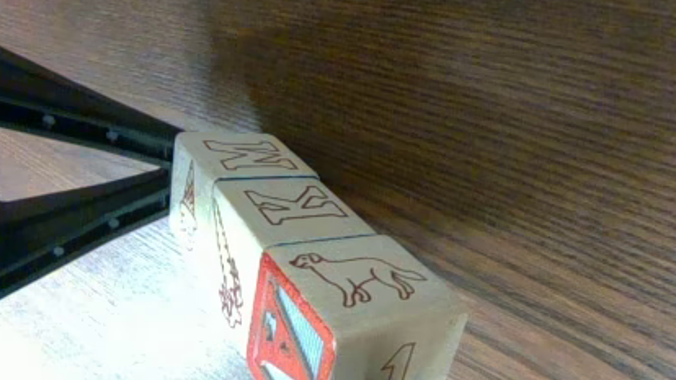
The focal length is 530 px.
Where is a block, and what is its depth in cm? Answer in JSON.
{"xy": [358, 315], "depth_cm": 9.1}
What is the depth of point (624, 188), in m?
0.110
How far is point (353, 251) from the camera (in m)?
0.110
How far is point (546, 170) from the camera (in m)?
0.119
